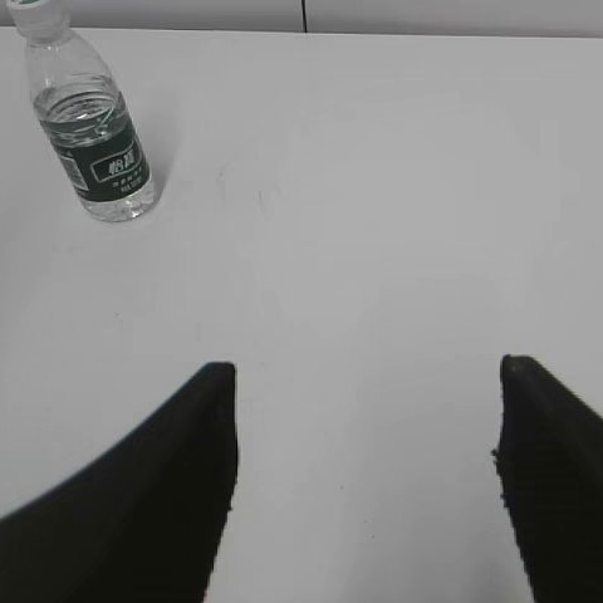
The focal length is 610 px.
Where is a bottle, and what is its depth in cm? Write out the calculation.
Pixel: (79, 106)
Opposite edges: (41, 124), (116, 86)
Size in the image = sqrt((116 - 41)^2 + (124 - 86)^2) = 84 px
Real size: about 5.4 cm
Distance = focal length * real size / size in the image = 610 * 5.4 / 84 = 39.2 cm
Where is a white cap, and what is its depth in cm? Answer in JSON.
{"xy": [38, 18], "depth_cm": 37.4}
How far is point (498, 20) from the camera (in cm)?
68.0
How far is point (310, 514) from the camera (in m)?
0.342
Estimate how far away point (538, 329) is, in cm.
42.4
